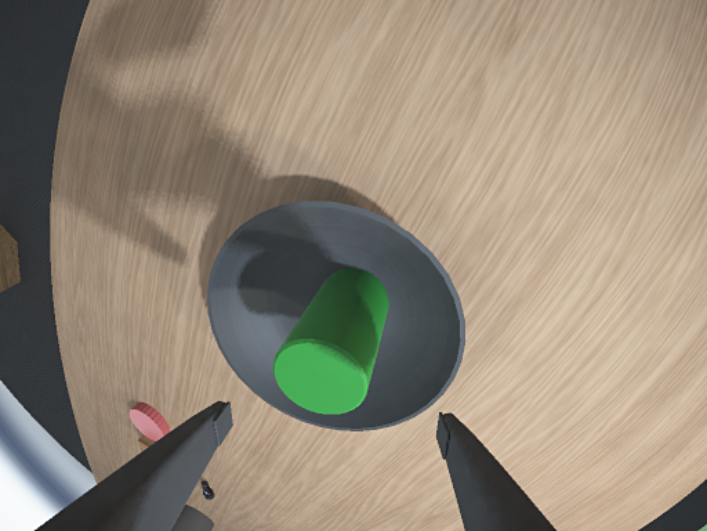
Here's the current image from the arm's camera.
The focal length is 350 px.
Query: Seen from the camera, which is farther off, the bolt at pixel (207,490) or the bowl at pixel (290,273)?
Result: bolt
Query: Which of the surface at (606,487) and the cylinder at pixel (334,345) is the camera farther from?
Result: surface at (606,487)
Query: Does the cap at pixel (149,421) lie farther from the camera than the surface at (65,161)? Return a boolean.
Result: true
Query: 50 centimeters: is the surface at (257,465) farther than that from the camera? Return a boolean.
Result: false
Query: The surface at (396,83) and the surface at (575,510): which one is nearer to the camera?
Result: surface at (396,83)
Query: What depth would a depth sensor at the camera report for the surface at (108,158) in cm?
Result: 22.7
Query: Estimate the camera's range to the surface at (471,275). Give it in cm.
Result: 20.4
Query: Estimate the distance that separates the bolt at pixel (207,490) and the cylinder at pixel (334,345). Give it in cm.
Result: 39.7
